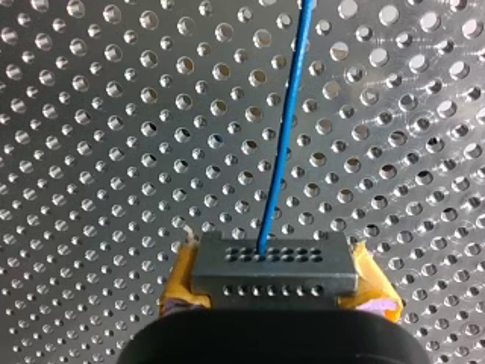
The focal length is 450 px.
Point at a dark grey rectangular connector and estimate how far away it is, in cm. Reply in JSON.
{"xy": [294, 278], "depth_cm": 11.2}
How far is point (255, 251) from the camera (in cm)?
12.1
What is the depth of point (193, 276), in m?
0.114
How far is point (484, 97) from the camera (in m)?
0.234
